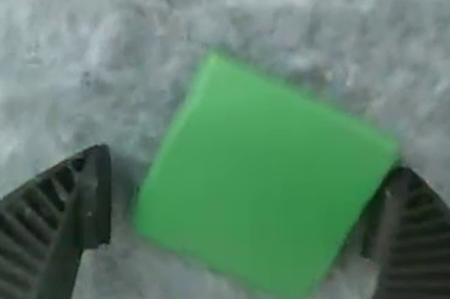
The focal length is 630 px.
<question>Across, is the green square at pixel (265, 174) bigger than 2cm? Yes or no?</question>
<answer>yes</answer>
